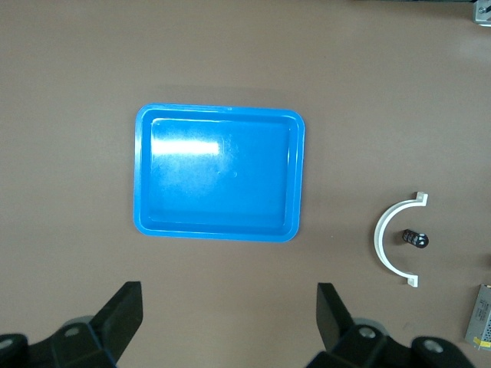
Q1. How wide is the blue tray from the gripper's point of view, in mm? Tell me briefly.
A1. Somewhere near 332 millimetres.

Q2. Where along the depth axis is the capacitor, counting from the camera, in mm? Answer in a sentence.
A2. The camera is 584 millimetres from the capacitor.

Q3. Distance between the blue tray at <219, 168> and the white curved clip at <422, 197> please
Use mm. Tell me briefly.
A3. About 422 millimetres, straight-line.

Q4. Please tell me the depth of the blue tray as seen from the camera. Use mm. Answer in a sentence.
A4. Its depth is about 616 millimetres.

